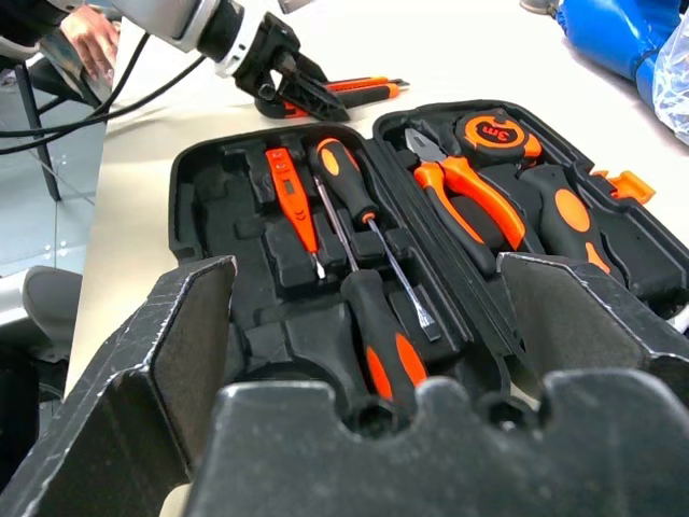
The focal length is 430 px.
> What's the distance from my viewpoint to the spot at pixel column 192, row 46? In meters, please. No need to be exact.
0.31 meters
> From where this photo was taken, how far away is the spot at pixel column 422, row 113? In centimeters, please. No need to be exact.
34 centimeters
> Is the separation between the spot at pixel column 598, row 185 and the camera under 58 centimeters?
yes
